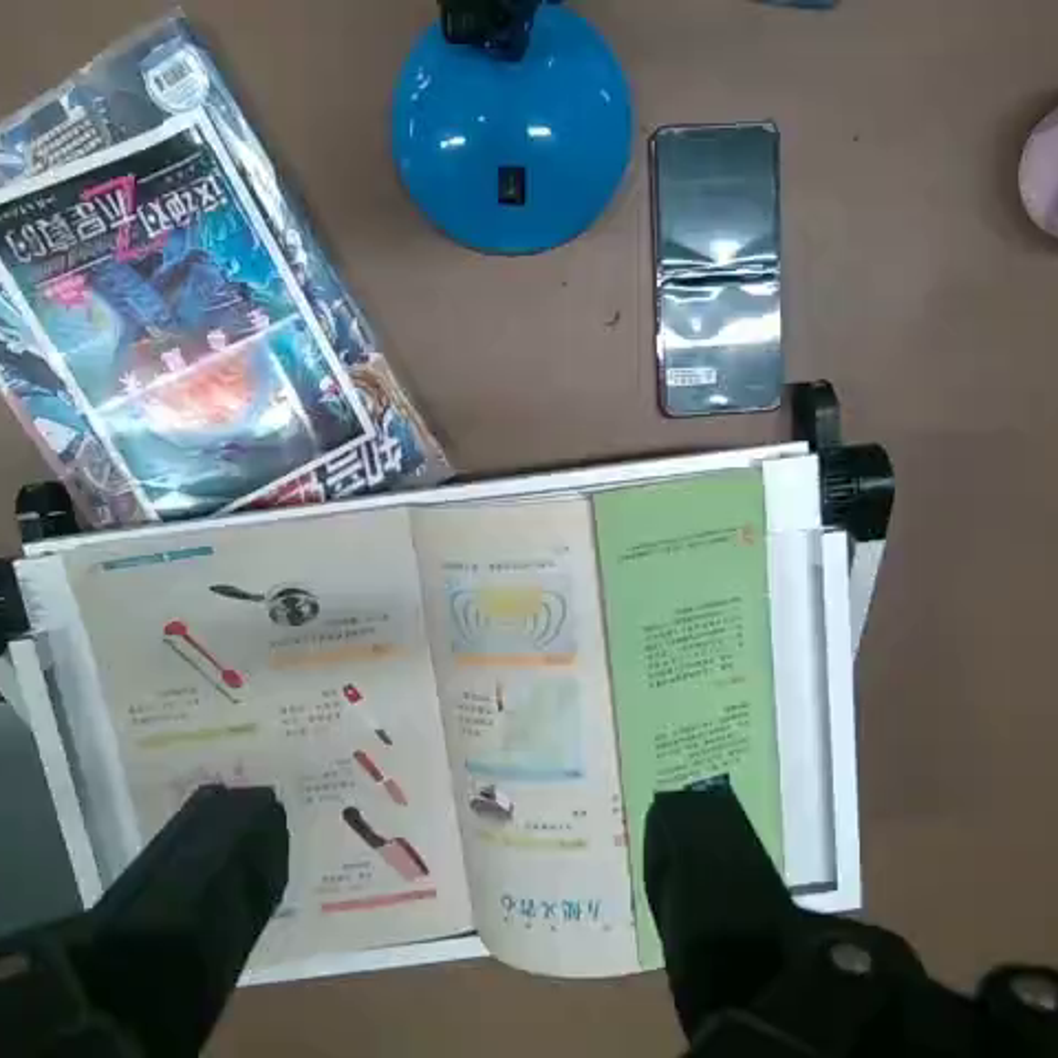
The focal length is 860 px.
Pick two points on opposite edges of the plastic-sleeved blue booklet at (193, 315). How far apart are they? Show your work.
Physical size: about 21.1 cm
Edges: (24, 424), (314, 239)
Apparent size = sqrt((314 - 24)^2 + (424 - 239)^2) = 344 px
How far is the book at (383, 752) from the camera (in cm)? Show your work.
Physical size: about 33.5 cm
Edges: (121, 781), (774, 711)
Apparent size = sqrt((774 - 121)^2 + (781 - 711)^2) = 657 px
Distance from the camera = focal length * physical size / apparent size = 860 * 33.5 / 657 = 43.9 cm
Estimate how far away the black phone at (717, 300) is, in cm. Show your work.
Physical size: about 16.7 cm
Edges: (713, 125), (721, 414)
Apparent size = sqrt((721 - 713)^2 + (414 - 125)^2) = 289 px
Distance from the camera = focal length * physical size / apparent size = 860 * 16.7 / 289 = 49.7 cm
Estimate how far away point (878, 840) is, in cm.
59.6
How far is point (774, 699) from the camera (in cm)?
42.5
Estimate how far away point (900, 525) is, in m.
0.548
